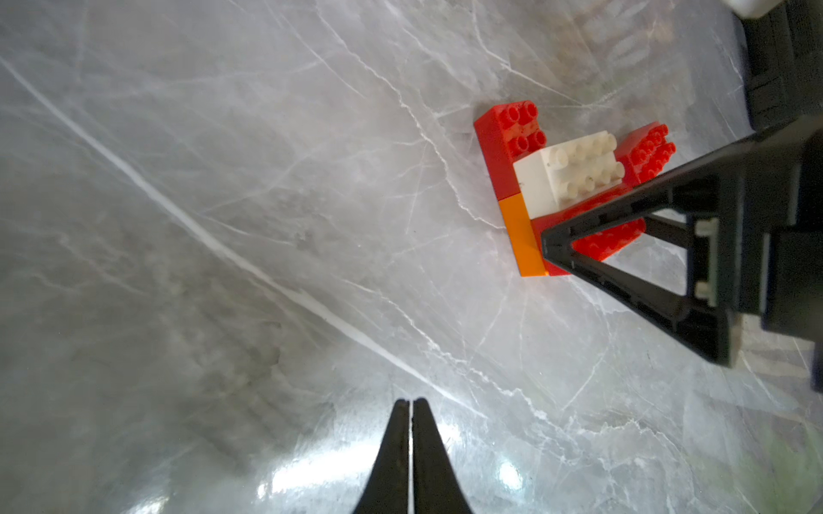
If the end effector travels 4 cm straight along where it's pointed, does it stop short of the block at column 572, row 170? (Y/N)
Y.
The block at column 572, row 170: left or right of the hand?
Right.
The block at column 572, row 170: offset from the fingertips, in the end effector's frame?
Right: 8.9 cm, up: 5.5 cm, forward: 9.7 cm.
